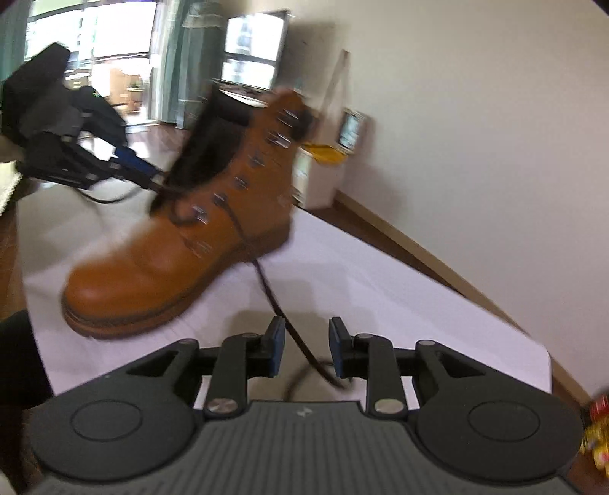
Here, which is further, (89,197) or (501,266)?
(501,266)

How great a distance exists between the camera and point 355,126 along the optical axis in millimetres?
1661

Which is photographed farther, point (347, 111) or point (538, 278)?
point (347, 111)

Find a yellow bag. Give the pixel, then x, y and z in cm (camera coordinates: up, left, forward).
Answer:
[326,154], at (63.5, -14.7, 170.5)

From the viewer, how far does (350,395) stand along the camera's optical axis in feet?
0.674

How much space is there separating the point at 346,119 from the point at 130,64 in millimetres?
4003

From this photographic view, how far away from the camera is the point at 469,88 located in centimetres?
105.2

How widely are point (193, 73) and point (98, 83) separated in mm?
2063

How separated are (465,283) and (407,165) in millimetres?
751

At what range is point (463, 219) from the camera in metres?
1.321

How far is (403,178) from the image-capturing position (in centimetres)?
155.0

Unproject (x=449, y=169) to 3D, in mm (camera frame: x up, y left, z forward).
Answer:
(454, -772, 1303)

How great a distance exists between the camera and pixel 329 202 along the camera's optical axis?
192.5 cm

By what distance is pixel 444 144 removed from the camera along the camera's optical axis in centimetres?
127.7

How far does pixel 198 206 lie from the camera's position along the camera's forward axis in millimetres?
232

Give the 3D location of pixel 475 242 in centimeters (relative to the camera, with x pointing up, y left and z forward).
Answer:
(6.7, -91.0, 130.2)

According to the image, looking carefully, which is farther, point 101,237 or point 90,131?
point 101,237

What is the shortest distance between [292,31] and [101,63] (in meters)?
3.333
